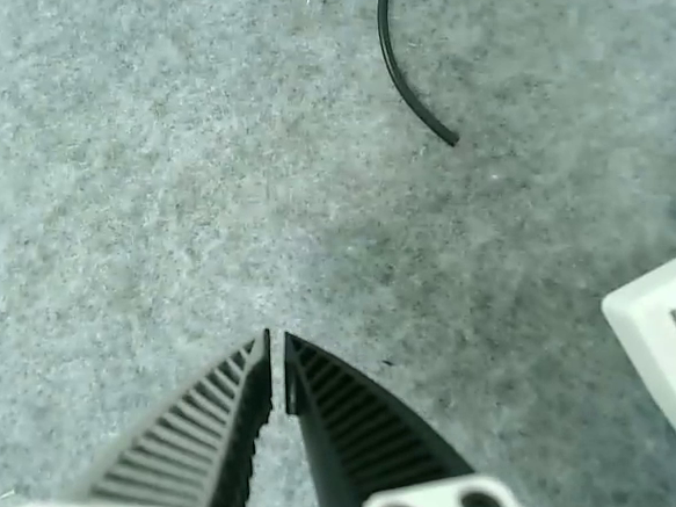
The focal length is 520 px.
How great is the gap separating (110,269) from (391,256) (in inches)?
3.93

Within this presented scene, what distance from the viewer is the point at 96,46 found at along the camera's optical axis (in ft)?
0.654

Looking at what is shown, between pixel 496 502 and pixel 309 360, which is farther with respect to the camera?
pixel 309 360

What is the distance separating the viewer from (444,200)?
16.7 cm

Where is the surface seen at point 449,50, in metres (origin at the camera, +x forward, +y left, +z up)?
(0.173, -0.036, 0.066)

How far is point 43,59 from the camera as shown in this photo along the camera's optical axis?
0.667 ft

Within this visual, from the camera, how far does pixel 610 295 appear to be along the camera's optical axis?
0.146 metres

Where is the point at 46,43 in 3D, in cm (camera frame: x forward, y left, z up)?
(20.4, 11.3, 8.2)

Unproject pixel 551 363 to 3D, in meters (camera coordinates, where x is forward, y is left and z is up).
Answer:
(0.155, -0.063, -0.032)

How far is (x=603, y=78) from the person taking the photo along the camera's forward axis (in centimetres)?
16.3

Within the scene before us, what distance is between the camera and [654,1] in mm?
163

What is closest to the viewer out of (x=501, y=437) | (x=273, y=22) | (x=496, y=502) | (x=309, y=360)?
(x=496, y=502)

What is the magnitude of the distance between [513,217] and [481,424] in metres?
0.063

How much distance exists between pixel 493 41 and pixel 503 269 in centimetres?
7.4

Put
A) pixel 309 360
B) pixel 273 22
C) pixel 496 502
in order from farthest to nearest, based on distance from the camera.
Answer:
pixel 273 22, pixel 309 360, pixel 496 502

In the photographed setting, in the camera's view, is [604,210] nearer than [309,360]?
No

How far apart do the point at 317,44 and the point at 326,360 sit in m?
0.120

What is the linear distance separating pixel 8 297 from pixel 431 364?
156 mm

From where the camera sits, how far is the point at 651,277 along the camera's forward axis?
0.141 metres

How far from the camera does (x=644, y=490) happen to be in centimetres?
14.7

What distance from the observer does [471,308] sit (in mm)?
161

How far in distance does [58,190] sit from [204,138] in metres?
0.060

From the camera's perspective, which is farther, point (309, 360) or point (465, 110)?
point (465, 110)
